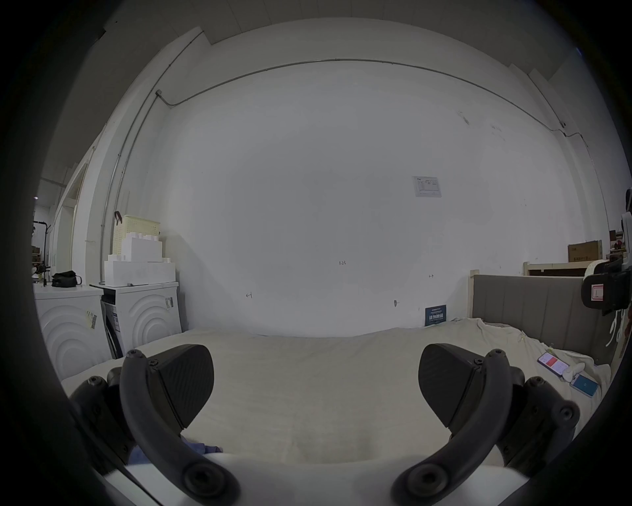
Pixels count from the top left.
Depth reading at the point at (265,273)?
a. 0.7 m
b. 0.4 m
c. 2.1 m
d. 1.2 m
d
Please tell me whether the point at (233,130) or the point at (464,170) is farther from the camera.
a. the point at (464,170)
b. the point at (233,130)
b
What's the depth to the point at (160,284)?
a. 2.0 m
b. 1.0 m
b
Depth to the point at (380,157), please.
a. 0.9 m
b. 1.2 m
b
